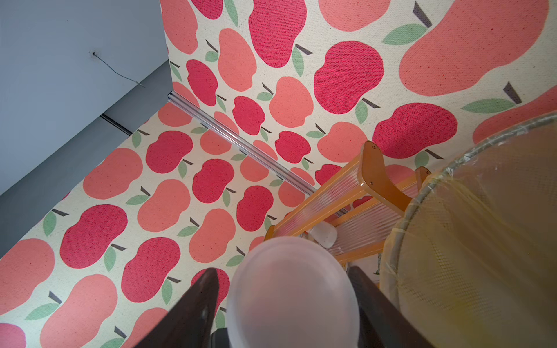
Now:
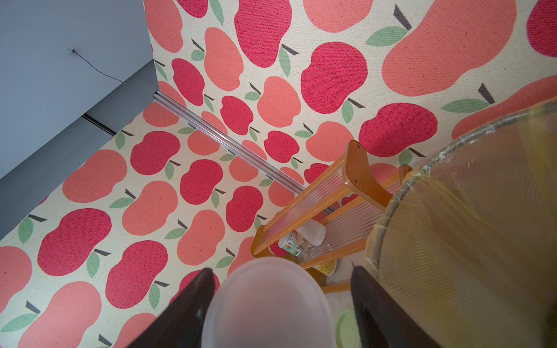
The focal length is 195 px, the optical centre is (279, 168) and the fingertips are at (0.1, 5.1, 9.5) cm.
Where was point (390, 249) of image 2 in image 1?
[409, 253]
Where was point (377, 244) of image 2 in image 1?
[395, 248]
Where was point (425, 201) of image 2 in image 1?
[447, 205]
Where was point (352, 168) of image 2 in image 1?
[367, 169]
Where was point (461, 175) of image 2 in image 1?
[487, 178]
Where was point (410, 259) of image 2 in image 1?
[430, 265]
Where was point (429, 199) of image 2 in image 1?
[451, 203]
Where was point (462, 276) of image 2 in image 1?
[486, 285]
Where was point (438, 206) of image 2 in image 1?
[461, 211]
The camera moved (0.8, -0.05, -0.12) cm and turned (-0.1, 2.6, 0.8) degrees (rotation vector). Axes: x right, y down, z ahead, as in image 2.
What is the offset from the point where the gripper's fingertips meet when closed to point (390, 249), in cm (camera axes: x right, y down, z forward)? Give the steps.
Same point in image 1: (409, 253)
Lens distortion: small
Corrected for the turn = (409, 253) rotated by (0.1, -2.6, -0.8) degrees = (398, 248)
Shift in x = 398 - 390 = 8 px, too small to triangulate
Estimated depth: about 22.7 cm
Right of the camera: about 12.9 cm
Down from the camera: about 8.8 cm
Offset = (right, down, depth) - fingertips = (12.9, 8.8, 22.7) - (0.1, 5.1, 9.5) = (12.8, 3.7, 13.2) cm
If I closed now, would that point be between the fingertips? no
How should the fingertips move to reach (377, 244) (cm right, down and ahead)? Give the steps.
Same point in image 1: (395, 248)
Lens distortion: small
Corrected for the turn = (395, 248) rotated by (0.1, -2.6, -0.8) degrees = (384, 244)
Shift in x = 384 - 377 = 7 px, too small to triangulate
Estimated depth: about 23.1 cm
Right of the camera: about 11.6 cm
Down from the camera: about 8.4 cm
Offset = (right, down, depth) - fingertips = (11.6, 8.4, 23.1) - (0.1, 5.1, 9.5) = (11.5, 3.3, 13.6) cm
If I closed now, would that point be between the fingertips? no
